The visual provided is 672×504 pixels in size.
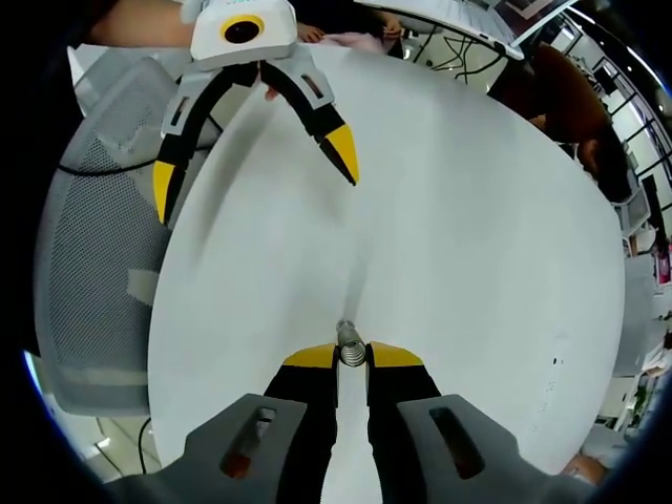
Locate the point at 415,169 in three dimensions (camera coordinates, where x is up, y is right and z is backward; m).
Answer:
(0.095, 0.084, -0.247)

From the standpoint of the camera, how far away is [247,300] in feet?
0.647

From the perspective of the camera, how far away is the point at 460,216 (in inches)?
9.34

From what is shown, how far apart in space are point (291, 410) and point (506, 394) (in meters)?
0.309

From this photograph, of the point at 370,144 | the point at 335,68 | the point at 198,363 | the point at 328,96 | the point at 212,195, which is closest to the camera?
the point at 328,96

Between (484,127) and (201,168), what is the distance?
445mm

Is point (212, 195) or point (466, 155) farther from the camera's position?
point (466, 155)

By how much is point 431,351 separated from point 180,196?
13.68 inches

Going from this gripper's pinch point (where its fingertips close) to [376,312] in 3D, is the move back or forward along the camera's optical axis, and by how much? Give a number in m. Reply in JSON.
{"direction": "forward", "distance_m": 0.080}

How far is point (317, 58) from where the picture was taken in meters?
0.294

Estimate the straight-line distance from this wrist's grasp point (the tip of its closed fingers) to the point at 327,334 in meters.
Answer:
0.077

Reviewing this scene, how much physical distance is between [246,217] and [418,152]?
0.219m

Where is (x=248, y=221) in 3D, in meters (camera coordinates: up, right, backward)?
(0.028, -0.101, -0.215)

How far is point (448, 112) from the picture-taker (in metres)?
0.282

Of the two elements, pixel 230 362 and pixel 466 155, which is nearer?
pixel 230 362

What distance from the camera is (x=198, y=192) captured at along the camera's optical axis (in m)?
0.218

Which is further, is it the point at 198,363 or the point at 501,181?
the point at 501,181

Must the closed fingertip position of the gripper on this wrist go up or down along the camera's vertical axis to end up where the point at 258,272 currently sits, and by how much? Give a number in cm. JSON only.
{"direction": "up", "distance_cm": 3.8}

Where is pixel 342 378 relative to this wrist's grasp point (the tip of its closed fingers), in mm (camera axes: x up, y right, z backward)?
(-63, -6, -62)

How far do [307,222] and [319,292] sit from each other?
71mm

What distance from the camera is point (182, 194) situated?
0.225 m

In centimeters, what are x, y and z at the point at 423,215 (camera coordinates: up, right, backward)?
(3.6, 8.6, -23.3)

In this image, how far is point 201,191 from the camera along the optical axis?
0.219 meters

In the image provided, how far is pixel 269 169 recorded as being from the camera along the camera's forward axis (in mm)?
231

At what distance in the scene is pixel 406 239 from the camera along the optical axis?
0.225 metres

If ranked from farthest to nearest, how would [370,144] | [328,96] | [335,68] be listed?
[335,68], [370,144], [328,96]

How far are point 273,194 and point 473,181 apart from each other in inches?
9.86
